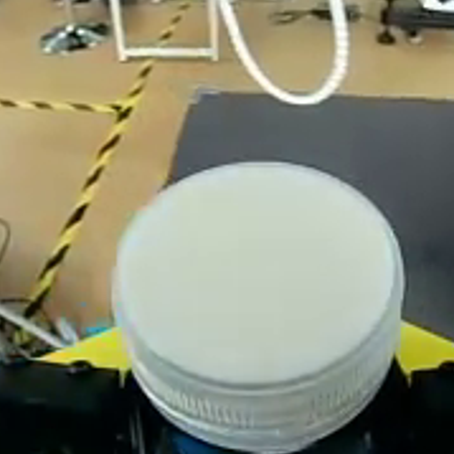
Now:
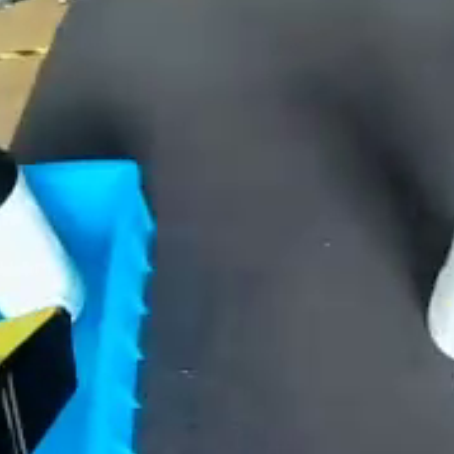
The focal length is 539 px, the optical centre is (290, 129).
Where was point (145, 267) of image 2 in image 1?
hidden
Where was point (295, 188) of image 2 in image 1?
hidden
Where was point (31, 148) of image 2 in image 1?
hidden
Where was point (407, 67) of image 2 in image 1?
out of view
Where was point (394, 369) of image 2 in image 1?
out of view
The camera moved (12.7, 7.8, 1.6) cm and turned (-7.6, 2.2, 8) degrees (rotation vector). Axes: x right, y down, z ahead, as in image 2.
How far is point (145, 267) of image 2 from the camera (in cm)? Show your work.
Same point in image 1: hidden, so can't triangulate
Depth ≈ 36.1 cm
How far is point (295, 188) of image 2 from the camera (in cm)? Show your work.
Same point in image 1: hidden, so can't triangulate
Depth ≈ 42.2 cm
